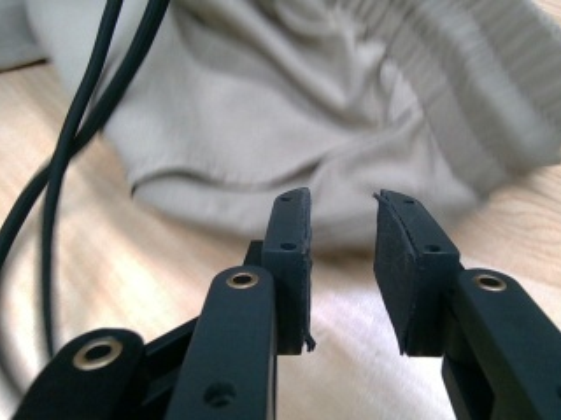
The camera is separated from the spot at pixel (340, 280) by 14.8 cm.
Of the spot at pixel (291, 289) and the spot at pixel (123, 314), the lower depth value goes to the spot at pixel (291, 289).
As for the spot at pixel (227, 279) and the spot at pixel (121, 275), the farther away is the spot at pixel (121, 275).
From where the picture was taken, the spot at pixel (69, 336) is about 14.2 cm away.
